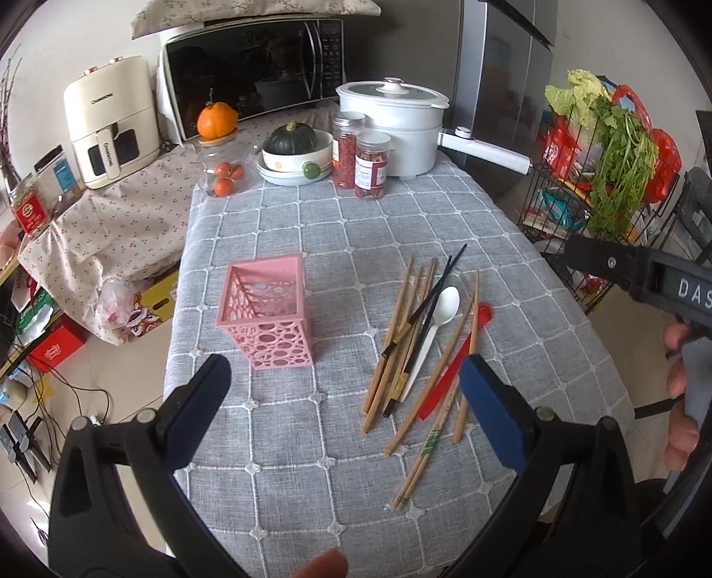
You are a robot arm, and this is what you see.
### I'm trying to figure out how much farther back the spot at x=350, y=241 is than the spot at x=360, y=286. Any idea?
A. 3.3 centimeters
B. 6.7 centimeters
B.

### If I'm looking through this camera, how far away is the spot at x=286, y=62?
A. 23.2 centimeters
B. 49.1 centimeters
B.

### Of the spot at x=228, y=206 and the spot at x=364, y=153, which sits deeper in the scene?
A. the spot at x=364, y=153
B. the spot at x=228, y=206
B.

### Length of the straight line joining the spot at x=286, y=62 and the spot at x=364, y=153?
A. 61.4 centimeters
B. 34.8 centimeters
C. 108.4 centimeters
B.

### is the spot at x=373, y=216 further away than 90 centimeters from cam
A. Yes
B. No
B.

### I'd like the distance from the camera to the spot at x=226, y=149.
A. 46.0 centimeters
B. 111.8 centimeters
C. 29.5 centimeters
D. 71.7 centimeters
A.

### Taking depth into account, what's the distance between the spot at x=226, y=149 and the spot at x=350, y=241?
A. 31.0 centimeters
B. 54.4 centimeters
A.

